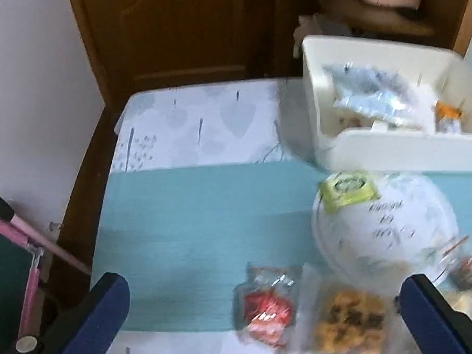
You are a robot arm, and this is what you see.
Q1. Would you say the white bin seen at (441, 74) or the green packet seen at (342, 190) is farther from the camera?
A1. The white bin.

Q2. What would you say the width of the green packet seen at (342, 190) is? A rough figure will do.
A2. 4cm.

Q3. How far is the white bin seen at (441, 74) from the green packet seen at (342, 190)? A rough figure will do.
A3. 37cm.

